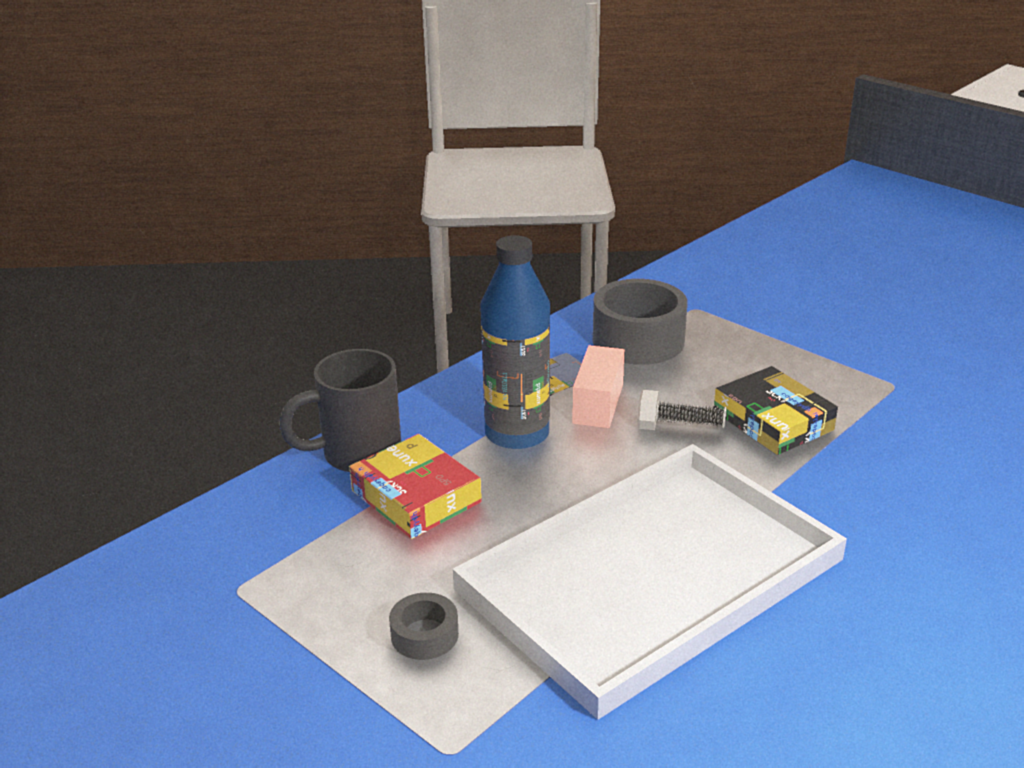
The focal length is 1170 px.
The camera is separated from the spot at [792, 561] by 0.913 m.
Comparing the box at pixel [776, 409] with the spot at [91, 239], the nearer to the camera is the box at pixel [776, 409].
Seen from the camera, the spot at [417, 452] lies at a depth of 1.003 m.
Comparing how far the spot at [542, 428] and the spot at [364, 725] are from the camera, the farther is the spot at [542, 428].
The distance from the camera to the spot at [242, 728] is 0.786 m.
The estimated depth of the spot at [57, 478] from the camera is 2.584 m.
